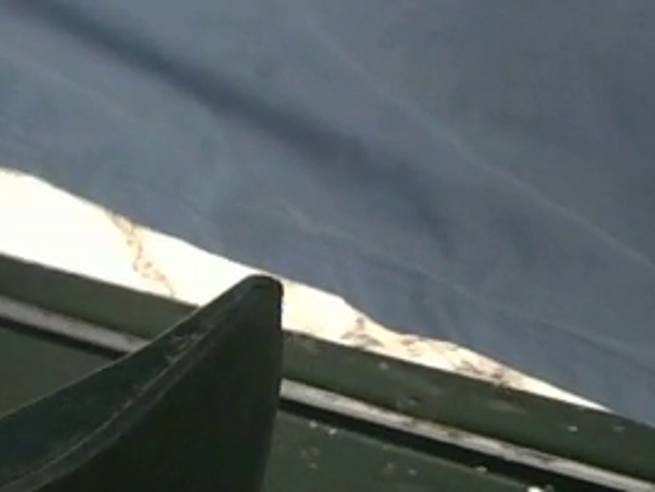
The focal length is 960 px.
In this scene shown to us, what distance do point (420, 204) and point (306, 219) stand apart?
1.81 inches

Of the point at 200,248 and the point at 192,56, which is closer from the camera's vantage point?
the point at 192,56

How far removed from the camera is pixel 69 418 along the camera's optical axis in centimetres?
9.8

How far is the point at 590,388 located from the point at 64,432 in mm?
226

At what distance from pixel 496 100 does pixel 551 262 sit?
51 mm

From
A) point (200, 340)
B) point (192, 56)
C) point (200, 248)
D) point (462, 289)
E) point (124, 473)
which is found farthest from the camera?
point (200, 248)

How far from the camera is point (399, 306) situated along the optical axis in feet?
1.052

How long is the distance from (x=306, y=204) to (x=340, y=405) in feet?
0.270

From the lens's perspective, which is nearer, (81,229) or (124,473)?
(124,473)

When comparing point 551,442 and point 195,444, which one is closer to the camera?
point 195,444

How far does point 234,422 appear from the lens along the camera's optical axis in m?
0.125

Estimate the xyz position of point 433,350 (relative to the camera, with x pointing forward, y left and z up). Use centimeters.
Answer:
(32.3, -3.6, -3.5)

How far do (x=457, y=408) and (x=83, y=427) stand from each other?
0.248 m

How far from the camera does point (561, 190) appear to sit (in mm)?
266

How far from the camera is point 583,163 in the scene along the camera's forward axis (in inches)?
10.19

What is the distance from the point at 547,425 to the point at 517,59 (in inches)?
4.93

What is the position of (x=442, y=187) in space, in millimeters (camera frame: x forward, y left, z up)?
(291, -35, 18)

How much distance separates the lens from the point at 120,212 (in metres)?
0.379

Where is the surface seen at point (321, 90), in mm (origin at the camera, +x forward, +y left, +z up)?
(302, 1, 49)

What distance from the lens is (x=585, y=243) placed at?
0.875 feet

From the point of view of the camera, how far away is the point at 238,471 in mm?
128

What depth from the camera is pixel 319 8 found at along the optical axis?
0.950 ft

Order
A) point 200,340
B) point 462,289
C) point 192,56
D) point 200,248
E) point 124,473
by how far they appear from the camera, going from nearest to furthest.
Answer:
1. point 124,473
2. point 200,340
3. point 462,289
4. point 192,56
5. point 200,248
